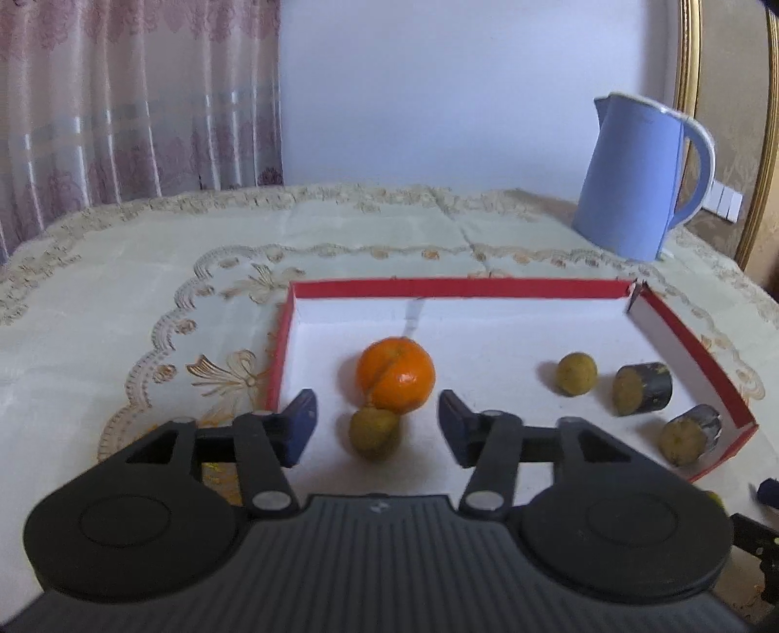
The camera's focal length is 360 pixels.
Q1. The spot occupied by the small yellowish-brown fruit at (x=374, y=429) is where the blue kettle at (x=628, y=196) needs to end up; what move in the camera's left/right, up/down and forward/back directions gets it there? No need to be exact.
A1. Left 0.34 m, down 0.21 m and back 0.23 m.

Q2. Moving the little round yellowish fruit at (x=577, y=370) toward the small yellowish-brown fruit at (x=374, y=429): is that a move to the left or to the right in this view?
A2. Left.

Q3. Judging by depth from the camera, is the little round yellowish fruit at (x=577, y=370) farther or closer than the blue kettle?
A3. Closer.

